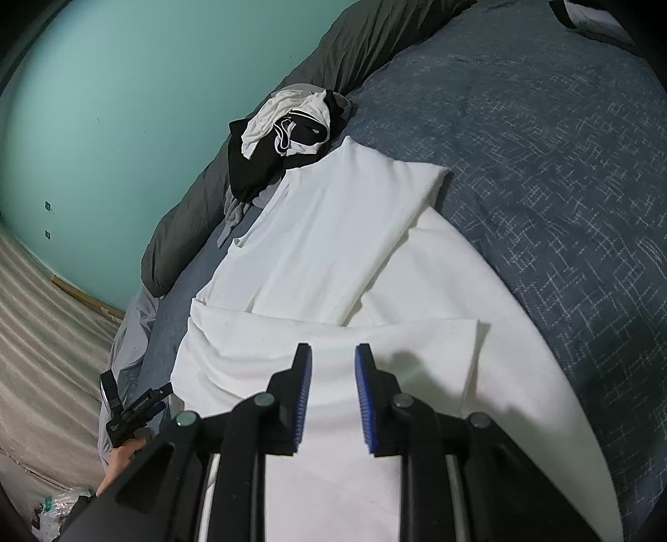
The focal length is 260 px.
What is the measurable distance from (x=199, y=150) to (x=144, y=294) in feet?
2.782

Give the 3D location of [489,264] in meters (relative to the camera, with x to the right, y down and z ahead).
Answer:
(0.095, -0.013, 0.136)

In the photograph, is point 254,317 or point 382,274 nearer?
point 382,274

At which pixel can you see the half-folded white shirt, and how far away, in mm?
(333, 249), 233 mm

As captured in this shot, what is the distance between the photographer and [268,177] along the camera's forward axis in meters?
0.543

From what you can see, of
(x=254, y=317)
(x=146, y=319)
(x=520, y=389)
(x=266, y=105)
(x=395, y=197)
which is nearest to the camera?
(x=520, y=389)

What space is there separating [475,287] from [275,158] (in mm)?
524

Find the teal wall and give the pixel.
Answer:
(104, 104)

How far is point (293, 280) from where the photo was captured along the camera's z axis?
0.259 metres

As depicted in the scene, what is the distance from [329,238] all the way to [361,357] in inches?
6.25

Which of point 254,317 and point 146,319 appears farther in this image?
point 146,319

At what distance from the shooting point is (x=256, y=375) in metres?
0.218

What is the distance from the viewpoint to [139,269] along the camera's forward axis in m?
1.341

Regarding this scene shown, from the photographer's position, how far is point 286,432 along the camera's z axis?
0.236ft

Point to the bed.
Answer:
[562, 175]

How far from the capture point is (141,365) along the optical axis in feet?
3.041

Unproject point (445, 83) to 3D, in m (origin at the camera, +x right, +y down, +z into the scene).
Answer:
(0.164, -0.296, 0.260)

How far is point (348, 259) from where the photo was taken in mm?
209

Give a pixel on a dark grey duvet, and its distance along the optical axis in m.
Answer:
[187,217], 0.843 m

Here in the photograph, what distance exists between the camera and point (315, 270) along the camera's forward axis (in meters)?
0.237

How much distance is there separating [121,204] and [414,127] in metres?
1.523
